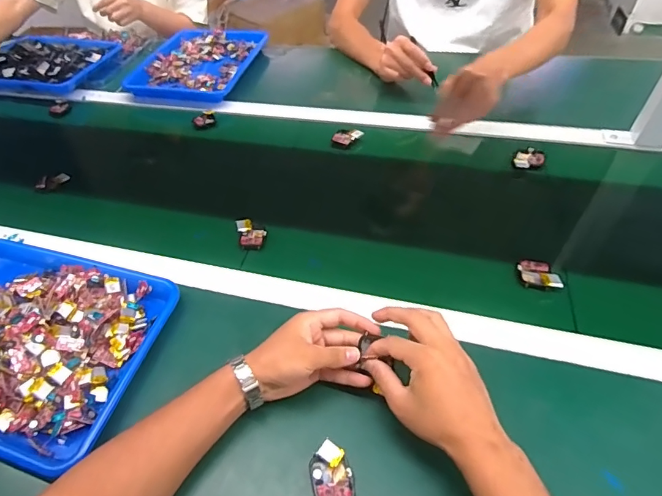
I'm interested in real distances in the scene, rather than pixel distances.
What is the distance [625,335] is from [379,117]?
0.45 m

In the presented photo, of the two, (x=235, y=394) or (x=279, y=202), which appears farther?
(x=279, y=202)

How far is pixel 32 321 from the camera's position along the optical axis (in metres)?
0.47

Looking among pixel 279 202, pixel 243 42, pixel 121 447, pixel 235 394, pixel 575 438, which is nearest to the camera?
pixel 121 447

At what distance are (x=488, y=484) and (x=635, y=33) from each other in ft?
8.49

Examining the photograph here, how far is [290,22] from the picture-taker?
238.1 cm

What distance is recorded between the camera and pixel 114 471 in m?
0.35

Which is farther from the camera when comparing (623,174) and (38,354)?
(623,174)

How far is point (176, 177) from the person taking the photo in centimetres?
135.9

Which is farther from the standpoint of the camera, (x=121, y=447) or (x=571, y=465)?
(x=571, y=465)

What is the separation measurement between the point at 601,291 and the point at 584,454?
204 millimetres

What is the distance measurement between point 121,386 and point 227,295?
174 millimetres

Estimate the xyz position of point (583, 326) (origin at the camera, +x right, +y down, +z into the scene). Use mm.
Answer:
(279, 90, 559)

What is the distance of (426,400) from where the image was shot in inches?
15.43

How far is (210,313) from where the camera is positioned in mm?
553

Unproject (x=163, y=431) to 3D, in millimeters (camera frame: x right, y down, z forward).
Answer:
(-152, 166, 383)

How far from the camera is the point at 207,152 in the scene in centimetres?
131.4

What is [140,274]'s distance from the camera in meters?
0.54

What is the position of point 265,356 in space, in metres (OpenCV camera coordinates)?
(-0.068, 0.108, 0.437)

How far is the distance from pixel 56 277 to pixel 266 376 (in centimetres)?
33.2

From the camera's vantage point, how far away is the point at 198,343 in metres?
0.54

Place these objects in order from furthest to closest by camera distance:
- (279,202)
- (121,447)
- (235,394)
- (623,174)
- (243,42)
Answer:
(279,202)
(243,42)
(623,174)
(235,394)
(121,447)

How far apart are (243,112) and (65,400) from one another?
579 mm
